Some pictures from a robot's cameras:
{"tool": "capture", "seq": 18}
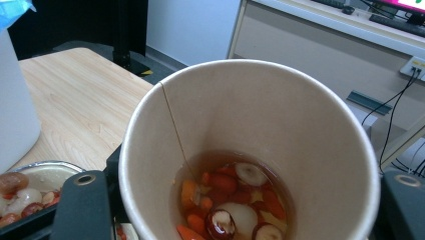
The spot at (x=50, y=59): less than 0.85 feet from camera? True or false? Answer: false
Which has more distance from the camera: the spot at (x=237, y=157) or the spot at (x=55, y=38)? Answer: The spot at (x=55, y=38) is more distant.
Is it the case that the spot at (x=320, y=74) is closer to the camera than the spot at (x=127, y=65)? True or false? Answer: true
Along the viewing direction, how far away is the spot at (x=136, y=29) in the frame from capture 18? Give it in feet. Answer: That's 5.1 feet.
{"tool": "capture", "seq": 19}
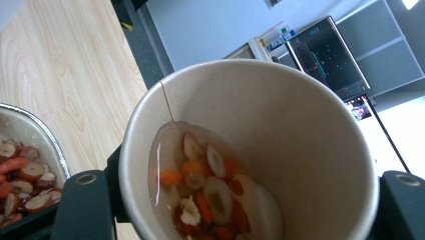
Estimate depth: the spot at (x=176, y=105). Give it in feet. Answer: I'd estimate 0.3 feet.
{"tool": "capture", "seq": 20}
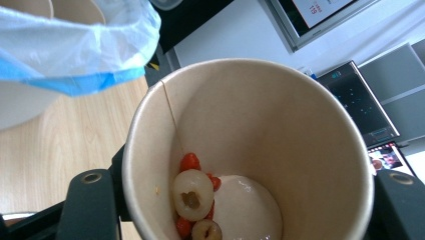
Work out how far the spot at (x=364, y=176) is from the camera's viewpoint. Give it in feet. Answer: It's about 0.2 feet away.
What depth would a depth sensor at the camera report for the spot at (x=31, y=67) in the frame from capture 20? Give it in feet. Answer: Somewhere near 0.5 feet.
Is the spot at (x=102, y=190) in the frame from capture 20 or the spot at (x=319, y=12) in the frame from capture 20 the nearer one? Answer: Going with the spot at (x=102, y=190) in the frame from capture 20.
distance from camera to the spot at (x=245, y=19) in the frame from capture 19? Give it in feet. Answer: Looks like 4.6 feet.
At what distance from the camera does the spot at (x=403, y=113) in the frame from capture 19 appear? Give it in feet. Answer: Looks like 6.7 feet.
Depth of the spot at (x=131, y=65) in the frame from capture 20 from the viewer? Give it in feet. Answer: 0.7 feet from the camera.
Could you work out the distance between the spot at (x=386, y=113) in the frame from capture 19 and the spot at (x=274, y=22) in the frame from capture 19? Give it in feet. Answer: Close to 5.3 feet.
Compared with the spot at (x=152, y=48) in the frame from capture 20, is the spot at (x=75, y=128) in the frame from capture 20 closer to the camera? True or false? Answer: false
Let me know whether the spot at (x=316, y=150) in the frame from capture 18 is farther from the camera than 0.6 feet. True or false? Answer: false
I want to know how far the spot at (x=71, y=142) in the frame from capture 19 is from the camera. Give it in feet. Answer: 1.1 feet from the camera.
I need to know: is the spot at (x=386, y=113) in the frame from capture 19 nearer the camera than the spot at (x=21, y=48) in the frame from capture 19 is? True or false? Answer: false
